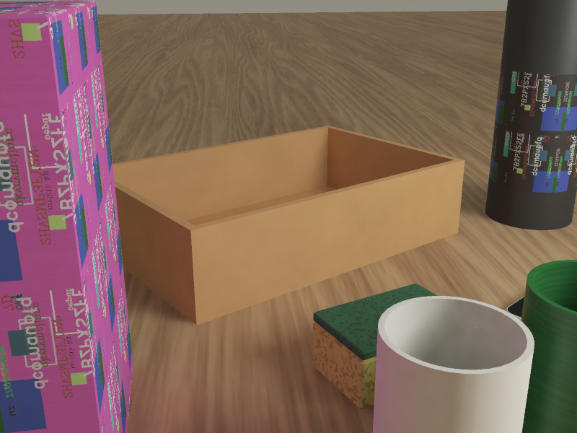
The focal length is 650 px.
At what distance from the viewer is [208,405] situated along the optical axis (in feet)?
1.276

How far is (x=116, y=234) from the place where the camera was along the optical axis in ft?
1.239

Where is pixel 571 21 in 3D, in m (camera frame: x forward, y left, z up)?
(0.585, -0.256, 0.176)

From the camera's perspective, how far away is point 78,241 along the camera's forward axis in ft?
0.783

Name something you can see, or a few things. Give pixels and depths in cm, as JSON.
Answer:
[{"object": "mug", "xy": [453, 345], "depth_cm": 33.4}]

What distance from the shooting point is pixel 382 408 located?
0.298 meters

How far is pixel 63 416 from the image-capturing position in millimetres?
255

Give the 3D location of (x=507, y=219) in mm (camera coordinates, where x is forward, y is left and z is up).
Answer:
(666, -225, -3)

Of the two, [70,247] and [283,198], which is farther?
[283,198]

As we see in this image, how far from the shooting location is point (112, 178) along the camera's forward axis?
1.242ft

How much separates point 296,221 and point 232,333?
0.103m

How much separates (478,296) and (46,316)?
1.219ft

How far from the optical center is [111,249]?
0.346 metres

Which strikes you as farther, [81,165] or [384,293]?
[384,293]

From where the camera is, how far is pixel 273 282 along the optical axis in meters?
0.514

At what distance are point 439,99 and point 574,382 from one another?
3.672 ft

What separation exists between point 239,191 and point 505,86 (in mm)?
295

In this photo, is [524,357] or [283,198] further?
[283,198]
